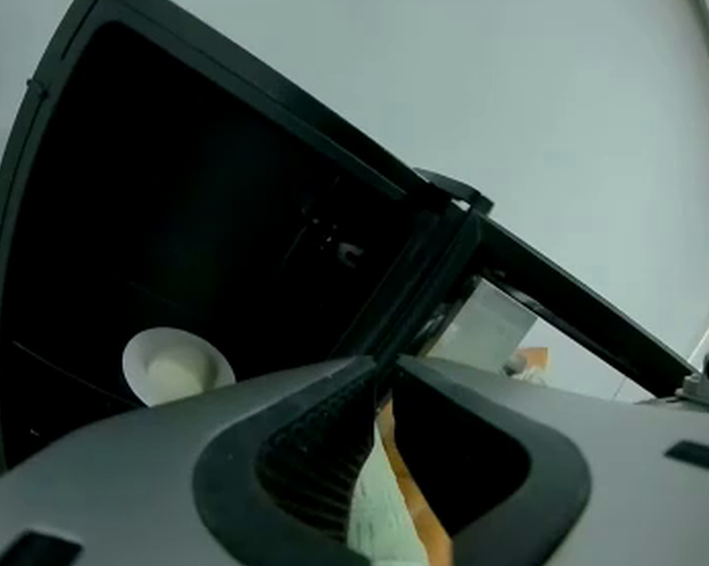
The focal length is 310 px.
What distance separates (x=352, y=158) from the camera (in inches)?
9.03

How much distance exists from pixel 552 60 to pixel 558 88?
9.1 centimetres

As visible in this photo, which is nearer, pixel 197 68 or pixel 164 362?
pixel 197 68

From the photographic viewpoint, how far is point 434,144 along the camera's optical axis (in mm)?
705

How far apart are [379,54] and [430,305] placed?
25.47 inches

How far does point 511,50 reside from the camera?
0.617m

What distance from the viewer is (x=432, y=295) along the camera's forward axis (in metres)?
0.238

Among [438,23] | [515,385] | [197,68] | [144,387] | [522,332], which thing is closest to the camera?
[515,385]

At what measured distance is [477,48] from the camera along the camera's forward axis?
60.5cm

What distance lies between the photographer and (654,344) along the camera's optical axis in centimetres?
20.4

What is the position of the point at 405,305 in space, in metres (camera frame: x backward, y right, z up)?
(-0.251, 0.041, -0.019)

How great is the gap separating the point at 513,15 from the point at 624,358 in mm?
898

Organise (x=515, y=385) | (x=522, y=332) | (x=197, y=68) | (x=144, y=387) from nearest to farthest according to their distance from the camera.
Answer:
(x=515, y=385), (x=197, y=68), (x=522, y=332), (x=144, y=387)

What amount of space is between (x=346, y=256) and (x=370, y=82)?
0.526m

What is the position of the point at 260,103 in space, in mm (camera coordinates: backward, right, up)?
(-197, -72, 128)

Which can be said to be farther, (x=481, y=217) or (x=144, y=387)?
(x=144, y=387)

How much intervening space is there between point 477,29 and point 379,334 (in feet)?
2.669

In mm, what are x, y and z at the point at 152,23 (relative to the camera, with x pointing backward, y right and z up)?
(-154, -156, 176)

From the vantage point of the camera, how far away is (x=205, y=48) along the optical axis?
0.559 ft

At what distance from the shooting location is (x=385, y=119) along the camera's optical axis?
2.168 ft

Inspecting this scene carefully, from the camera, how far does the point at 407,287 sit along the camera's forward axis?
253mm

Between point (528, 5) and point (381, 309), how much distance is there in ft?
3.163

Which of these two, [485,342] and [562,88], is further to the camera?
[562,88]
